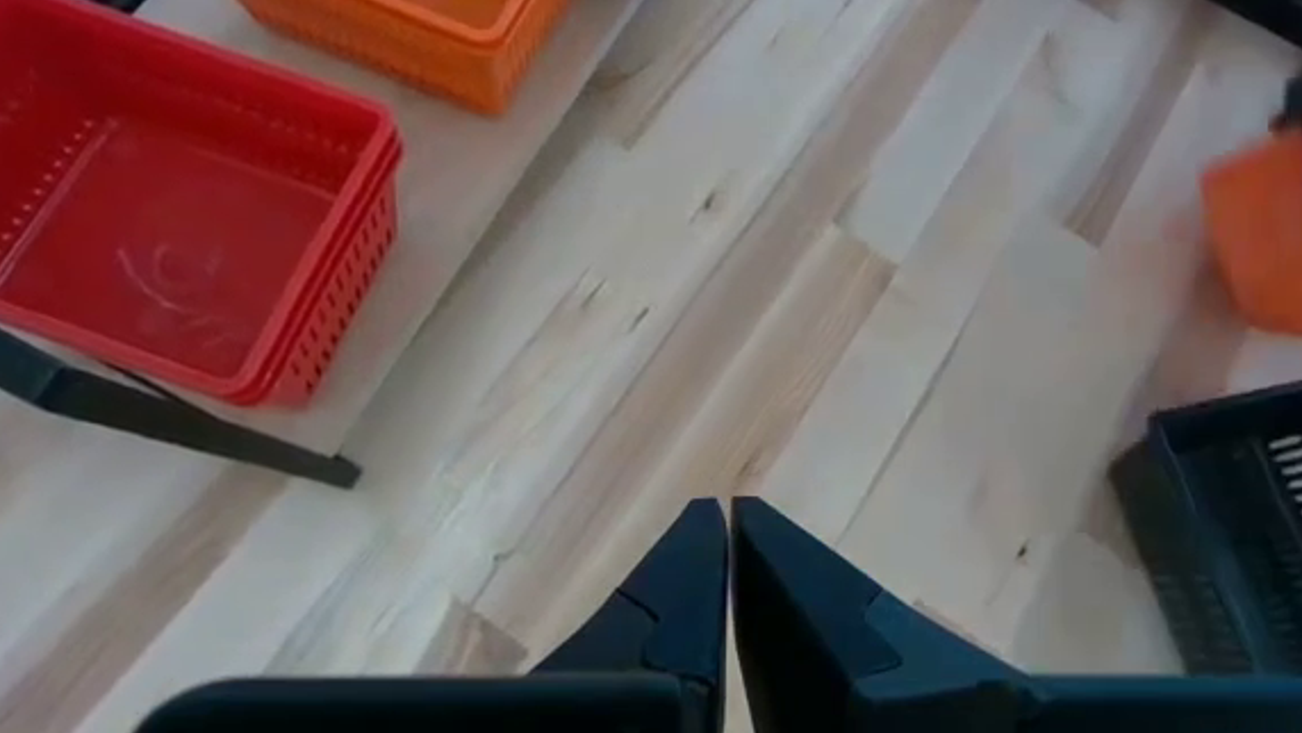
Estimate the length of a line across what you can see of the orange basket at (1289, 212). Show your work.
Real span: about 10.1 cm
Opposite edges: (1289, 130), (1289, 331)
Span in the image = 331 - 130 = 201 px
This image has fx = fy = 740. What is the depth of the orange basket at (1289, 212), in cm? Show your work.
Depth = focal length * real span / span in the image = 740 * 10.1 / 201 = 37.2 cm
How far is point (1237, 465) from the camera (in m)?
0.37
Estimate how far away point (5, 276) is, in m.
0.29
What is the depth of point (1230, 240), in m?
0.38
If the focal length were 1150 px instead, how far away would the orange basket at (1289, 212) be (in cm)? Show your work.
Depth = focal length * real span / span in the image = 1150 * 10.1 / 201 = 57.8 cm
